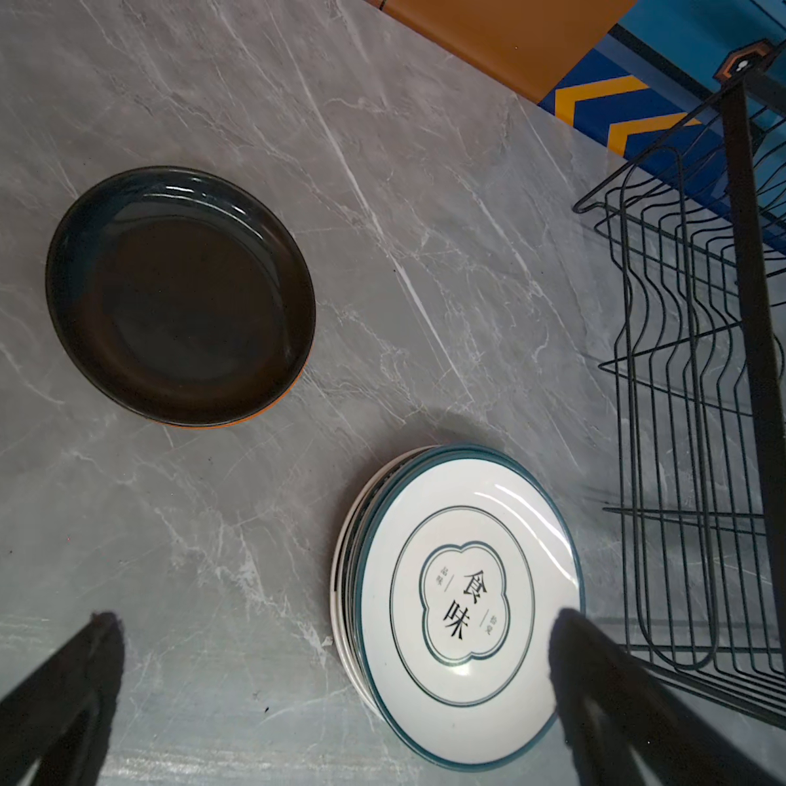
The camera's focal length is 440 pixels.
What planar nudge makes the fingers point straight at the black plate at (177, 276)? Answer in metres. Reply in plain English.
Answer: 0.096 meters left and 0.022 meters up to line up with the black plate.
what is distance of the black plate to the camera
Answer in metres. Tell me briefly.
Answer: 0.271 meters from the camera.
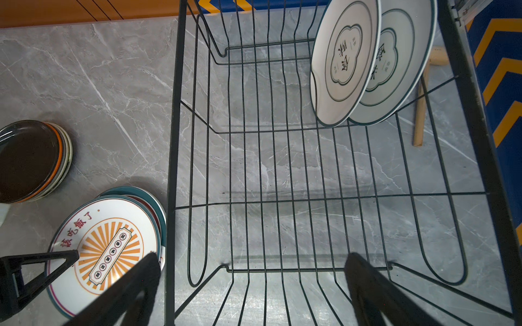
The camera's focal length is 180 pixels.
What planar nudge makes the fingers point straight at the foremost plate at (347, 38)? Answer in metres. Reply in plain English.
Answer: 0.133 meters right and 0.112 meters up to line up with the foremost plate at (347, 38).
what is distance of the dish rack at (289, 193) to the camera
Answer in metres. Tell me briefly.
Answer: 0.326 meters from the camera.
